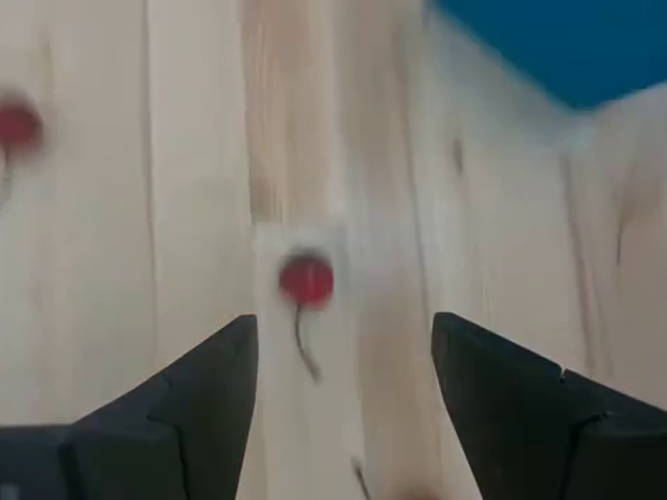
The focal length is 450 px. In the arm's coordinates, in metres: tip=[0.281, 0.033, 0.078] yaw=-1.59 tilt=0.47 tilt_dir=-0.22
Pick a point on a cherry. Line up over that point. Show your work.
Cherry: at (306, 279)
Going straight down, the gripper lands at: (305, 313)
Gap right in the picture: about -0.001 m
Gap up in the picture: about 0.015 m
Picture right, in the arm's axes = (cos(yaw), sin(yaw)) = (cos(-1.59), sin(-1.59)) = (-0.019, -1.000)
Picture up, in the arm's axes = (-sin(yaw), cos(yaw)) = (1.000, -0.019)
Move = gap right * picture right + gap up * picture up = -0.001 * (-0.019, -1.000) + 0.015 * (1.000, -0.019) = (0.015, 0.001) m
Goal = tip + move = (0.281, 0.033) + (0.015, 0.001) = (0.296, 0.034) m
Distance to move = sqrt(0.015^2 + 0.001^2) = 0.015 m
Lined up to begin with (within 0.02 m)? 0.015 < 0.02, so yes
